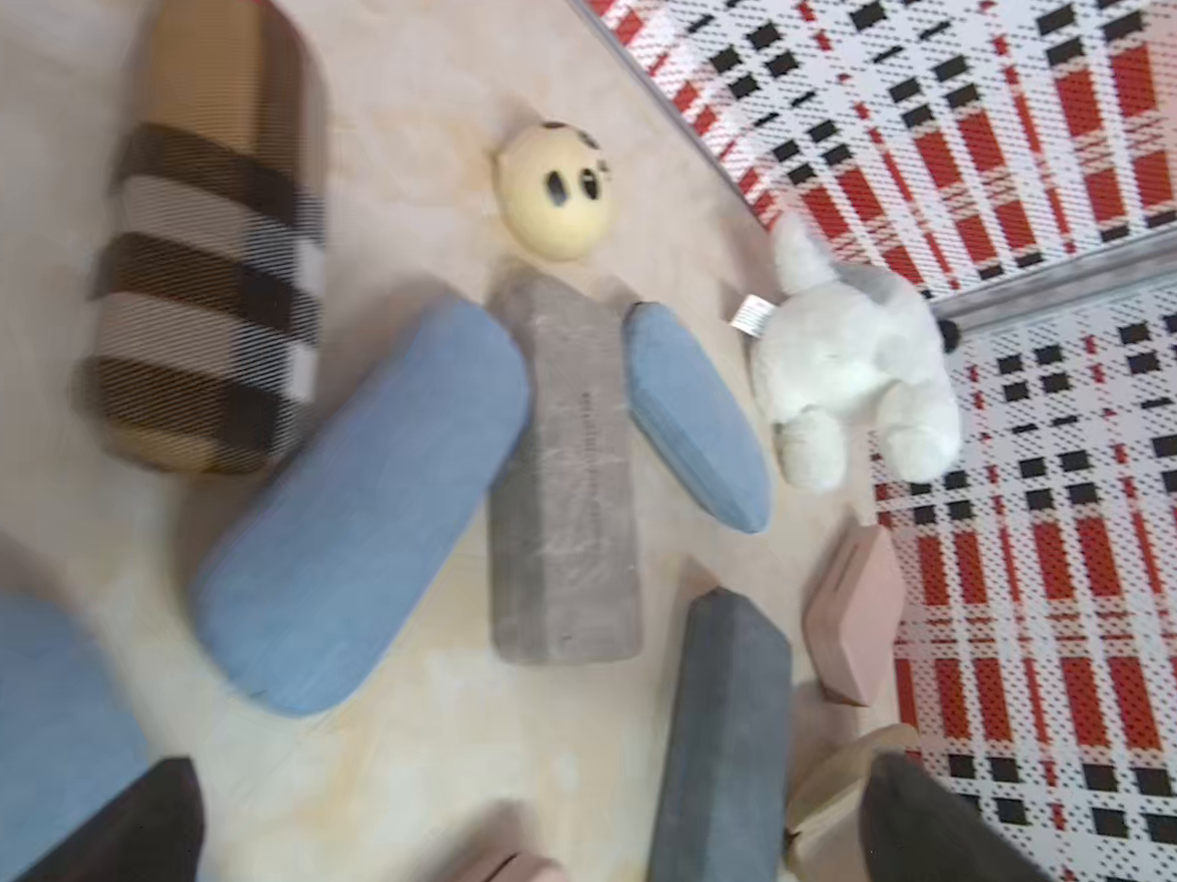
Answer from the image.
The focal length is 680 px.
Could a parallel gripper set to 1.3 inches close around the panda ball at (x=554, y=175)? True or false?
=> false
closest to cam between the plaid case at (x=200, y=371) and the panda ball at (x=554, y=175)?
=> the plaid case
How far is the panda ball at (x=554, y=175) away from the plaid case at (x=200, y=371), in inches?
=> 8.1 inches
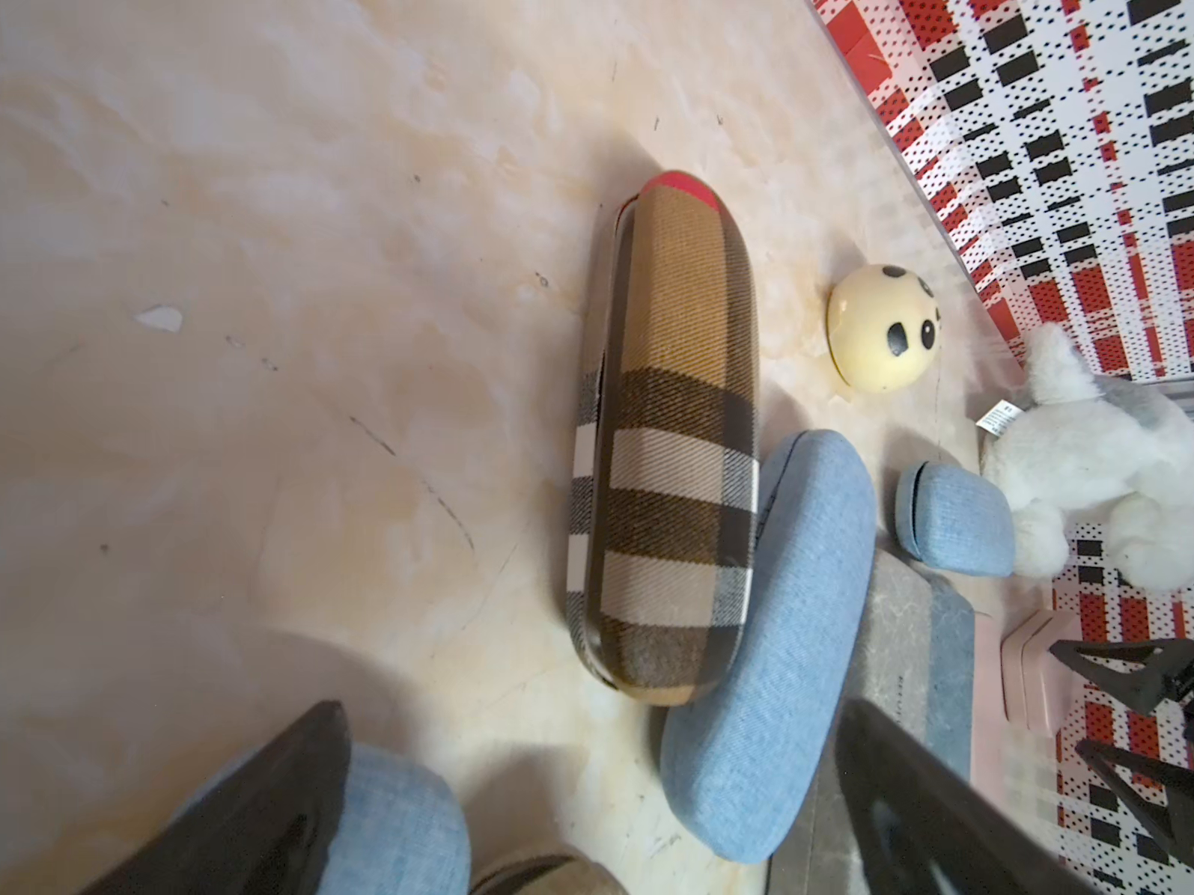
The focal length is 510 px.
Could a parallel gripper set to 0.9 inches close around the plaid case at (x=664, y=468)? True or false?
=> false
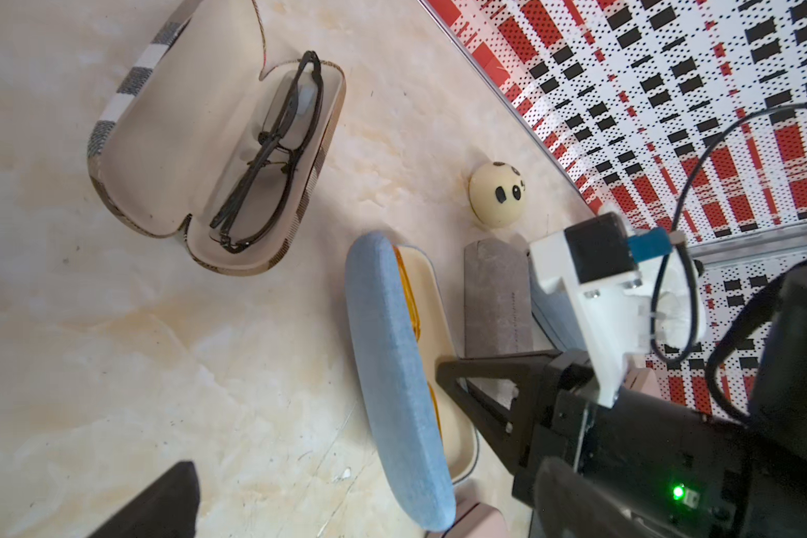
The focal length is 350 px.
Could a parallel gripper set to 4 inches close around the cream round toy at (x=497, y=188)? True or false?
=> true
